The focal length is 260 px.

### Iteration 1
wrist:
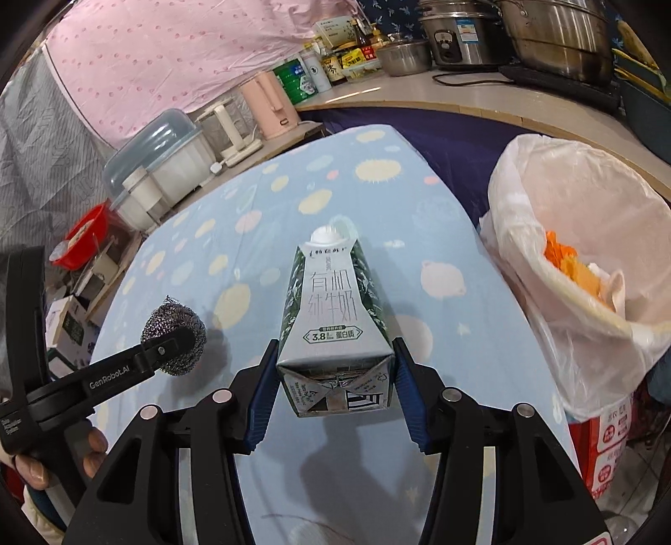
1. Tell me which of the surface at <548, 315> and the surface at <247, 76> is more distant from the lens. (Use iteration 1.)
surface at <247, 76>
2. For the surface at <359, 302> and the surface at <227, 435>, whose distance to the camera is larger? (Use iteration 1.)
surface at <359, 302>

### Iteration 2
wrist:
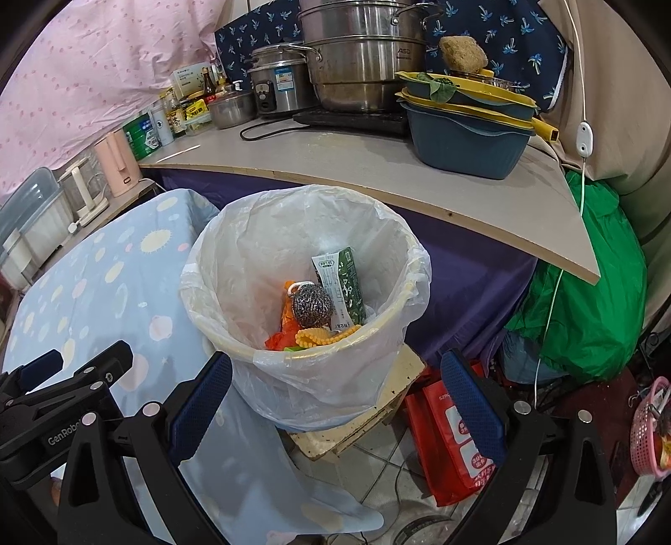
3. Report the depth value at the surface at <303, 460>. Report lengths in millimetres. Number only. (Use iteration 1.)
140
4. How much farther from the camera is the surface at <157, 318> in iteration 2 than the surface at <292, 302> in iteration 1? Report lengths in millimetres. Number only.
126
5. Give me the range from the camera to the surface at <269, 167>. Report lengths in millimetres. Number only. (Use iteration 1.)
453
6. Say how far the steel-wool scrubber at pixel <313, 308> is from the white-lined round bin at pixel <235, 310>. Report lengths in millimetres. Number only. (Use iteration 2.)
105
